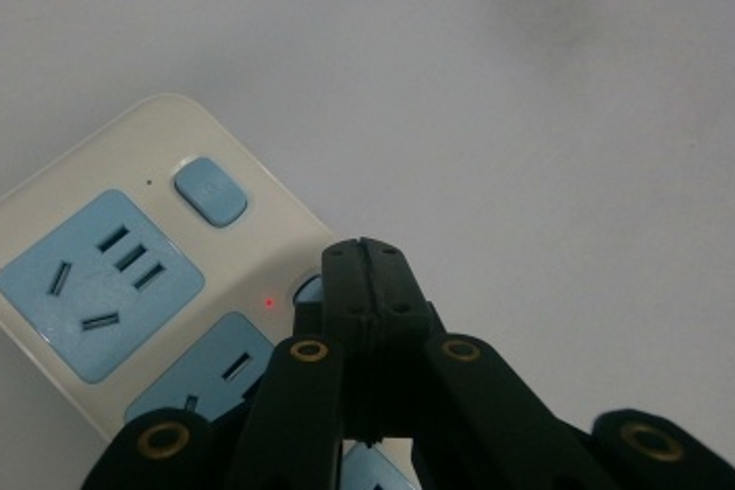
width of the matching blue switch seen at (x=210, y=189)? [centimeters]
Approximately 1.2 centimeters.
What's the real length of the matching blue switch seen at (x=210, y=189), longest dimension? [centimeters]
Maybe 1.8 centimeters.
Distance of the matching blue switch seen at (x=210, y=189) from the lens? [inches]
4.4 inches, roughly.
